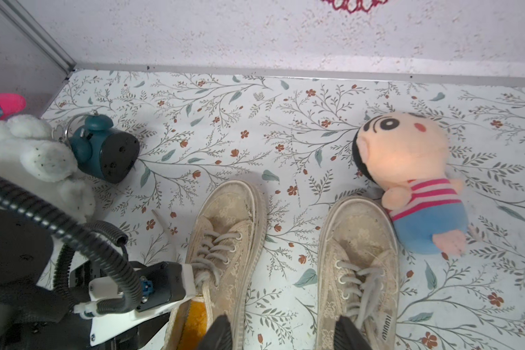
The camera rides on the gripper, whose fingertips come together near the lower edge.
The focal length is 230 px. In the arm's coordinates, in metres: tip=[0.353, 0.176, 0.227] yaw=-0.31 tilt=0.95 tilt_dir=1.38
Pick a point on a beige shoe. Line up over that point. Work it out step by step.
Beige shoe: at (227, 226)
Spot straight below the gripper: (312, 328)
Offset right in the picture ≈ -0.101 m
Offset up in the picture ≈ 0.108 m
Picture right, in the arm's axes = (cos(yaw), sin(yaw)) = (cos(-0.31), sin(-0.31)) = (0.952, -0.305)
Picture up, in the arm's axes = (-sin(yaw), cos(yaw)) = (0.305, 0.952)
Move = offset right * picture right + offset up * picture up = -0.101 * (0.952, -0.305) + 0.108 * (0.305, 0.952) = (-0.063, 0.134) m
Goal = tip + move = (0.353, 0.176) + (-0.063, 0.134) = (0.290, 0.310) m
Distance to move = sqrt((-0.063)^2 + 0.134^2) = 0.148 m
Lined up already (within 0.02 m)? 0.148 >= 0.02, so no
